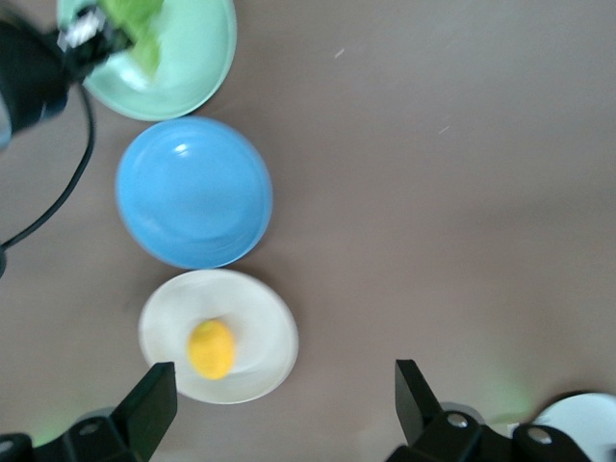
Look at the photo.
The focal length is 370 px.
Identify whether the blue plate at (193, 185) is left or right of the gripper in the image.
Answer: left
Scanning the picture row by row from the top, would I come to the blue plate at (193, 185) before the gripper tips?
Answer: yes
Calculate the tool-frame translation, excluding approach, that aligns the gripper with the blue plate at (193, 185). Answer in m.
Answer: left 0.138 meters, then up 0.083 meters
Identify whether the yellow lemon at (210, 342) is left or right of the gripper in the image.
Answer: left
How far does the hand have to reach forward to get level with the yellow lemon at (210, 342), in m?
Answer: about 0.331 meters
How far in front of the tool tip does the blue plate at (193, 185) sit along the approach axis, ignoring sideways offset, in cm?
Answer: about 33.5 centimeters
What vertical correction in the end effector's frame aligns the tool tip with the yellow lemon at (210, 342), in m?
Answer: down 0.129 meters
